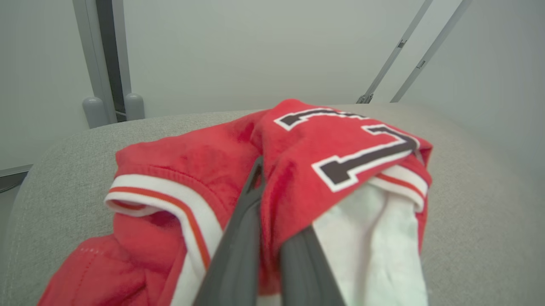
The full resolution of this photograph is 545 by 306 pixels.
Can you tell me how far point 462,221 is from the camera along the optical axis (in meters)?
0.281

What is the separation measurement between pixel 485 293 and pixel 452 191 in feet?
0.545

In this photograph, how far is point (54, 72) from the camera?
1.208 ft

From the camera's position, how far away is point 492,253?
254mm

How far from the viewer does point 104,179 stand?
0.652ft

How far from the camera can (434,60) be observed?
0.825 metres

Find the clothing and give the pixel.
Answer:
(340, 148)

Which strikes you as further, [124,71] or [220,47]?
[220,47]

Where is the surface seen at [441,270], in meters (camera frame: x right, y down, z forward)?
(0.185, 0.131, 0.214)

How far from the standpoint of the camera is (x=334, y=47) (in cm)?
73.7

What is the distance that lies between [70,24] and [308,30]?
1.850ft

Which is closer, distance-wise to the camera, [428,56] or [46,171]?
[46,171]

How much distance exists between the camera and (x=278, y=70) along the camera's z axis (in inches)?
26.61

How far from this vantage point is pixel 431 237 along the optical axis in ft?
0.797

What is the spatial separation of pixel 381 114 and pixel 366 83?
2.077 ft

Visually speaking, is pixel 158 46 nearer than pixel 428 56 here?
Yes

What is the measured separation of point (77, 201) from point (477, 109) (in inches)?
42.28

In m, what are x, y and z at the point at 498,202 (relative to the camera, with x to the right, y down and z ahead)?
(0.415, 0.095, 0.354)
